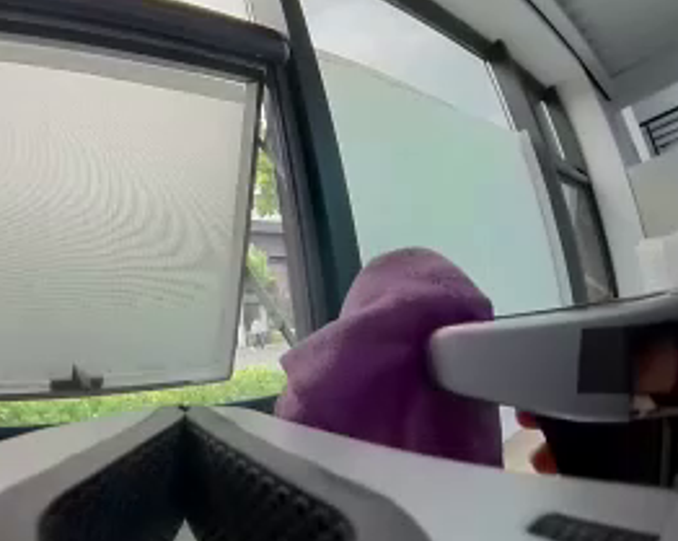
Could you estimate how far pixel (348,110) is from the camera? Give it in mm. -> approximately 1082 mm
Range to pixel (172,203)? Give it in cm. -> approximately 78.7 cm
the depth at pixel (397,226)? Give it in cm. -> approximately 114.4 cm
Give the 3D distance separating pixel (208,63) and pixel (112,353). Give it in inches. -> approximately 27.0 in
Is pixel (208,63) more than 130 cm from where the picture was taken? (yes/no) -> no
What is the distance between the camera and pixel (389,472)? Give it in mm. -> approximately 83 mm
